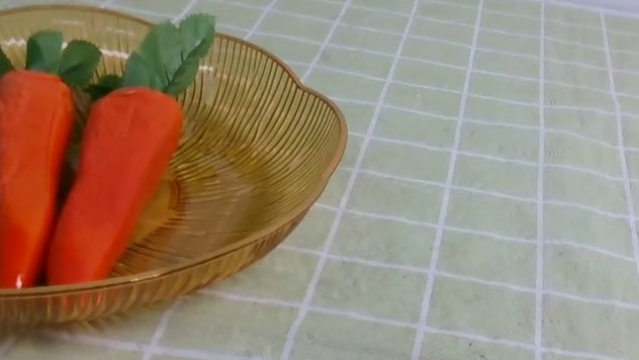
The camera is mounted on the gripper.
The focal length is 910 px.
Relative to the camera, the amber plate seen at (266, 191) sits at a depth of 0.43 metres.
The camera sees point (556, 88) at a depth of 0.59 metres.
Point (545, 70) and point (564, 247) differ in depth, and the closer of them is point (564, 247).
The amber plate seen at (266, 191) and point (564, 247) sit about 0.14 metres from each other.
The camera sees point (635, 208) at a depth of 0.46 metres.
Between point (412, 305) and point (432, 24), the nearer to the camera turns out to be point (412, 305).
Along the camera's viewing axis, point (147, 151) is 0.41 metres out.
